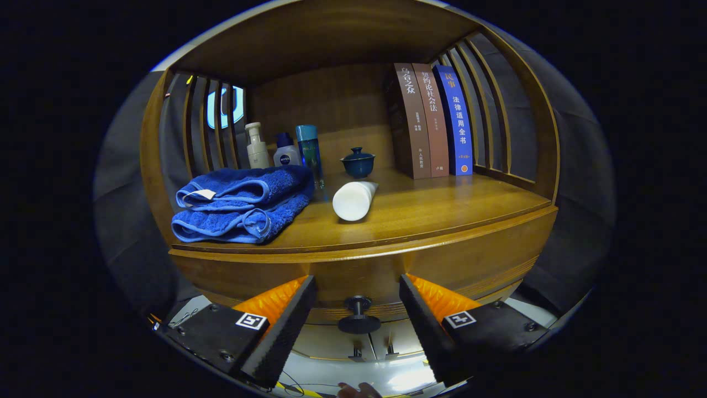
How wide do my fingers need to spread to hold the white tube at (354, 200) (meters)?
Approximately 0.037 m.

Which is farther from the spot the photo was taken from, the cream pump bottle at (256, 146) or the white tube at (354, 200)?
Looks like the cream pump bottle.

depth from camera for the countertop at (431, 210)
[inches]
Its depth is about 7.1 in.

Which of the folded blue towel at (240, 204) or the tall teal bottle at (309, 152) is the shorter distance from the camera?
the folded blue towel

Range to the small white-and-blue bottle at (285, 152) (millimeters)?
I'd say 341 mm.

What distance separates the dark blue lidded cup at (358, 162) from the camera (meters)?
0.342 m from the camera.

